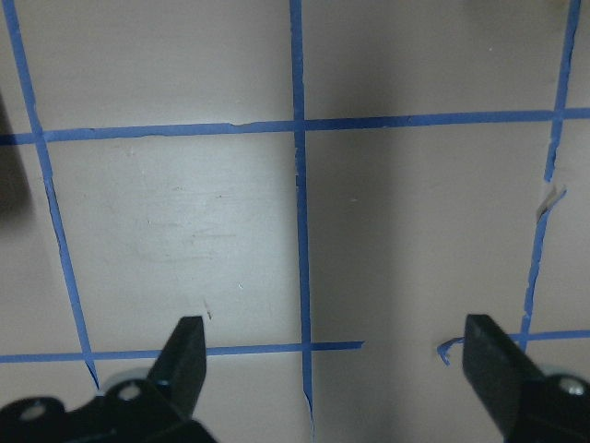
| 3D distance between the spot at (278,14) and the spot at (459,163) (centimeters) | 21.4 |
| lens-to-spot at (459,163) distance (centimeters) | 41.3 |
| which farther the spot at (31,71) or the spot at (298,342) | spot at (298,342) |
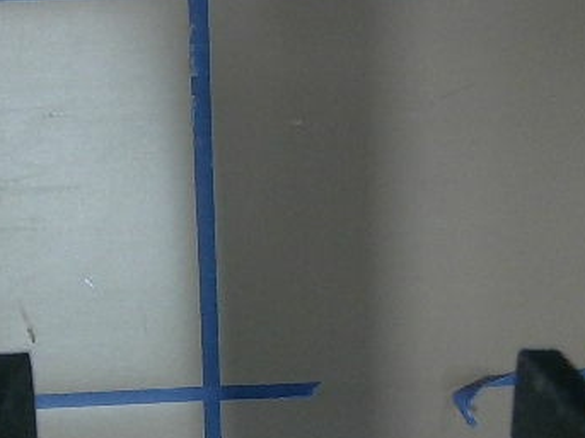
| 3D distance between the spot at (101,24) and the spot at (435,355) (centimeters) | 27.1 |
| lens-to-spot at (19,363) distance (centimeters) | 13.5 |
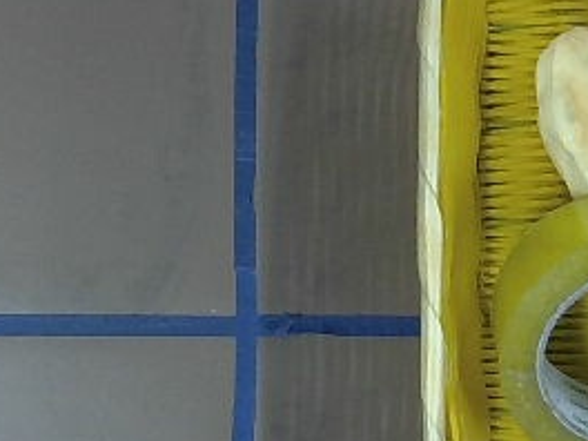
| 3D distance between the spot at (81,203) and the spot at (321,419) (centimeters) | 14.9 |
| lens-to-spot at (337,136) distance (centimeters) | 47.8 |
